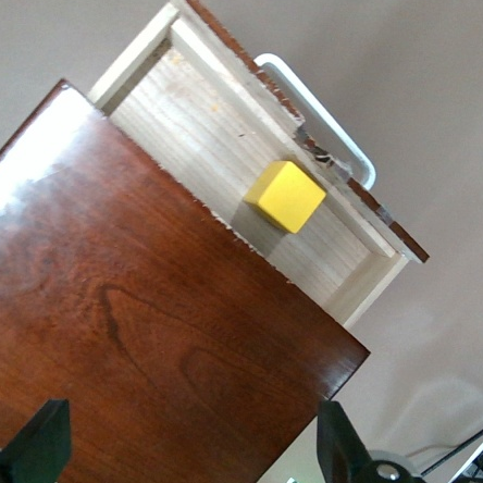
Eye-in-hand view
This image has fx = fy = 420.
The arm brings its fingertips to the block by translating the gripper 67 mm right, 96 mm up and 225 mm forward.
